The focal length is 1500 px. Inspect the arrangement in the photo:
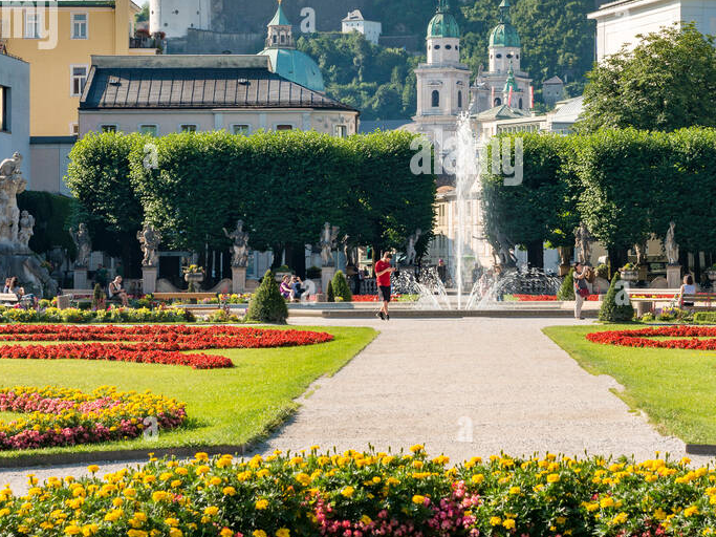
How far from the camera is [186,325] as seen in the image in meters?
34.3

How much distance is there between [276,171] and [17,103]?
53.4ft

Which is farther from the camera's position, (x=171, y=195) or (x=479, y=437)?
(x=171, y=195)

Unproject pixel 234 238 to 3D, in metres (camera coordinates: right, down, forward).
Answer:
(-4.87, -1.19, 59.60)

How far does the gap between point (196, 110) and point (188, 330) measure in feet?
155

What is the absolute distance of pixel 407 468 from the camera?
1042 centimetres

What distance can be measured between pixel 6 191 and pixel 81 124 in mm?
33456

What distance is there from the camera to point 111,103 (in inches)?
3069

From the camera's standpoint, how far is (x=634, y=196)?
193ft

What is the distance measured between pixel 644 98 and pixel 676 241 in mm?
16075

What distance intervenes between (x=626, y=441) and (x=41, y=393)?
7.32 metres

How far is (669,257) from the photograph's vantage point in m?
58.1

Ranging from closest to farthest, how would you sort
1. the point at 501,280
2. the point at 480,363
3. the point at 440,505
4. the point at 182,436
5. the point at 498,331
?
the point at 440,505 < the point at 182,436 < the point at 480,363 < the point at 498,331 < the point at 501,280

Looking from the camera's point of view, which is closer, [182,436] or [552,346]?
[182,436]

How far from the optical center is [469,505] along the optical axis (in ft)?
32.7

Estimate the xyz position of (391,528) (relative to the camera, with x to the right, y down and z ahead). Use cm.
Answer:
(22, 169, 984)

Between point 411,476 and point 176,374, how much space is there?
41.6ft

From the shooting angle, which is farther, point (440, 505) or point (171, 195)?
point (171, 195)

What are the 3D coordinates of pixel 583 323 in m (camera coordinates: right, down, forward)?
(5.44, 1.34, 35.97)

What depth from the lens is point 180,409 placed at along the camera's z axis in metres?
16.4

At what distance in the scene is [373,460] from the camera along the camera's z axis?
10.5m

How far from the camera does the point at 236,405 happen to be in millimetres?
17826

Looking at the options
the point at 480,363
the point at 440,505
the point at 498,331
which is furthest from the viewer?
the point at 498,331
